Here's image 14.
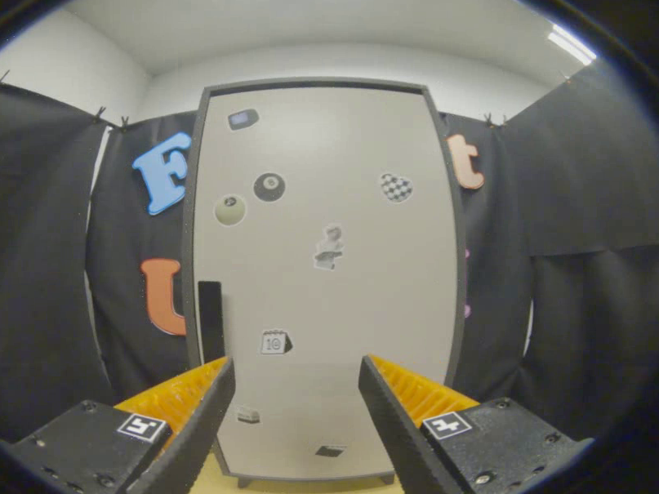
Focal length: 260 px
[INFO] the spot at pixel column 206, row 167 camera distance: 33.4 centimeters
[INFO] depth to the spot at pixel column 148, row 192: 85.2 centimeters
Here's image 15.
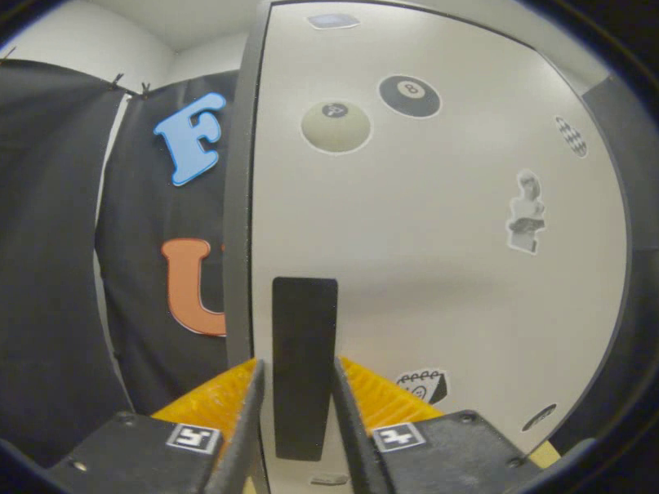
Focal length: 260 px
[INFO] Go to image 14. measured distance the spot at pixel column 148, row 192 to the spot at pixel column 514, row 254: 149.5 centimeters
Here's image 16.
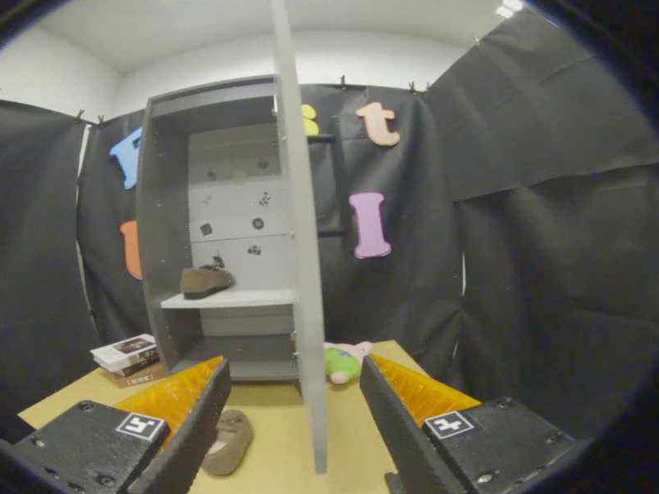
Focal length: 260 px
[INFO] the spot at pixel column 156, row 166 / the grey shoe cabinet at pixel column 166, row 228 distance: 19.5 centimeters
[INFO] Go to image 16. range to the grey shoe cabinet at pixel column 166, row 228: 60.3 centimeters
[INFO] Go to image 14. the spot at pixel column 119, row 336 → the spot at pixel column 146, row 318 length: 19.1 centimeters
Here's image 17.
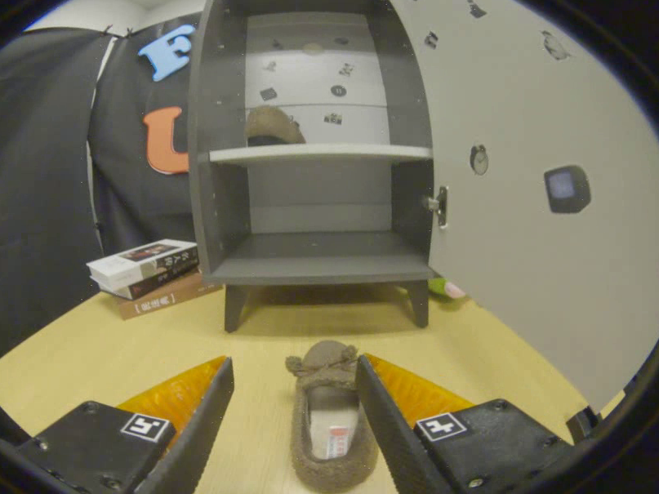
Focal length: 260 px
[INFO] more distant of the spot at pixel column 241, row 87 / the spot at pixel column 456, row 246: the spot at pixel column 241, row 87
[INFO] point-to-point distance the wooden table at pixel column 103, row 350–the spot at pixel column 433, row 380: 52.9 centimeters
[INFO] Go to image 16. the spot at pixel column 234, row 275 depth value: 77.8 centimeters
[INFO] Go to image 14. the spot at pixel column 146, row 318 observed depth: 78.3 centimeters
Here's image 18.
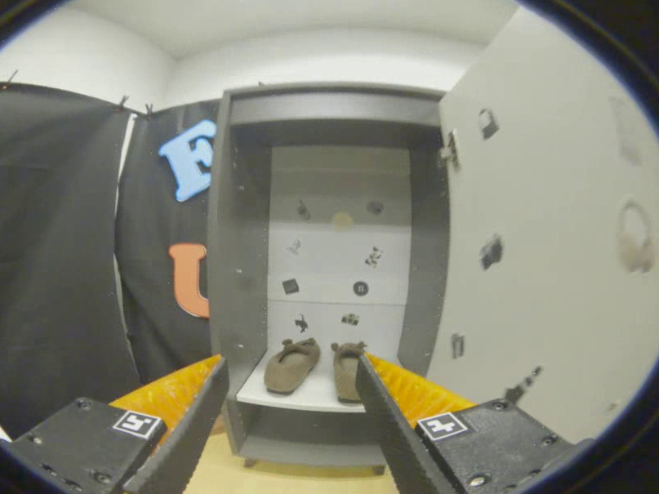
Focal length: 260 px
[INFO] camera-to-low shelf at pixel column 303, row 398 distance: 41.4 centimeters
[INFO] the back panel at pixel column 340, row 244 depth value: 61.8 centimeters
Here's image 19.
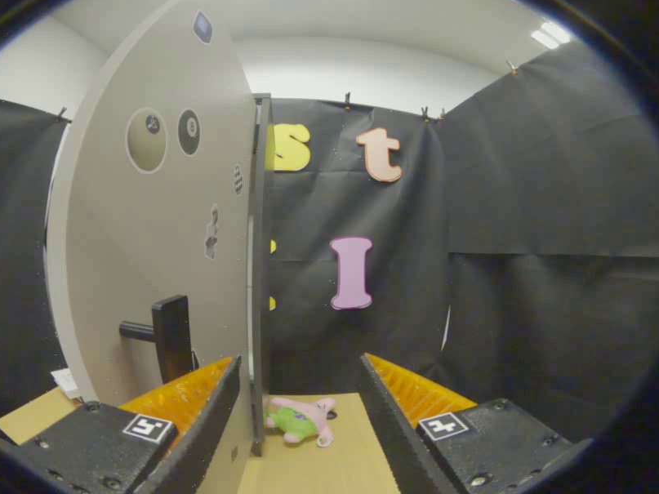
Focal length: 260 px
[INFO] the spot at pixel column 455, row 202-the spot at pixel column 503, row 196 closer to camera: the spot at pixel column 503, row 196
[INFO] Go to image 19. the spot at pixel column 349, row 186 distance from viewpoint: 92.4 centimeters
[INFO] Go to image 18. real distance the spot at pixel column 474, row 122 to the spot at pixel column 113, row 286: 119.2 centimeters
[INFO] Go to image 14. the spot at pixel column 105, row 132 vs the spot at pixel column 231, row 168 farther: the spot at pixel column 105, row 132
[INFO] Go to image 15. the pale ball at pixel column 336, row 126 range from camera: 16.5 centimeters
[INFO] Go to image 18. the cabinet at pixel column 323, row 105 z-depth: 35.0 centimeters
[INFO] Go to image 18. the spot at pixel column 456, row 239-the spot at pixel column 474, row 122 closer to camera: the spot at pixel column 474, row 122
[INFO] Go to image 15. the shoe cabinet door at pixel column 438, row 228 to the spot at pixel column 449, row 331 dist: 8.0 centimeters
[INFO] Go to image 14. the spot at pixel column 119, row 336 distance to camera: 74.8 centimeters
